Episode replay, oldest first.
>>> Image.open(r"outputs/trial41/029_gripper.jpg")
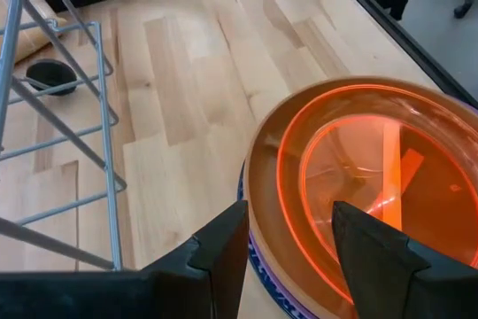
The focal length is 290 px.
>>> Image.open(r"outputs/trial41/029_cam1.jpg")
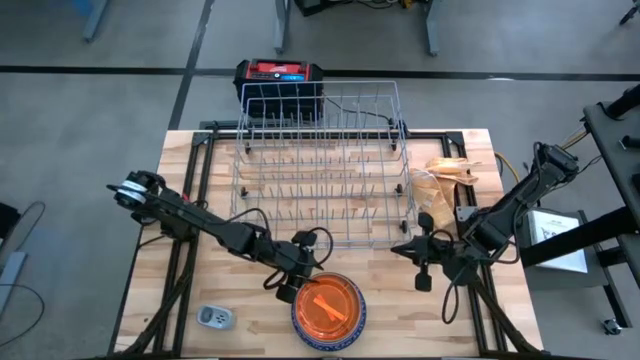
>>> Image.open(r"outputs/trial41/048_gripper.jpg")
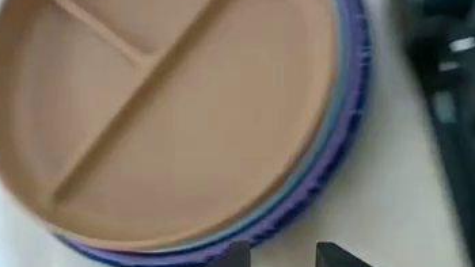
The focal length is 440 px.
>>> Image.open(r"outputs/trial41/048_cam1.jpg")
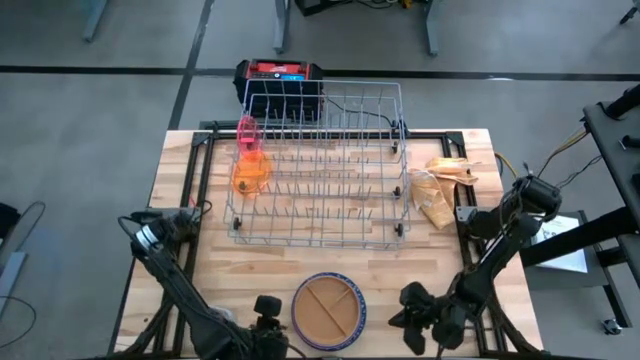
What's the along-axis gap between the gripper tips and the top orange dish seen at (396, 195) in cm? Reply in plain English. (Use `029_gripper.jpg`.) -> 6.8 centimetres along the approach axis.
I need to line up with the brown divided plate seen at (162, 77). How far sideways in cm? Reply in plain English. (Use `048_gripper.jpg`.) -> For the brown divided plate seen at (162, 77): 5.2 centimetres left.
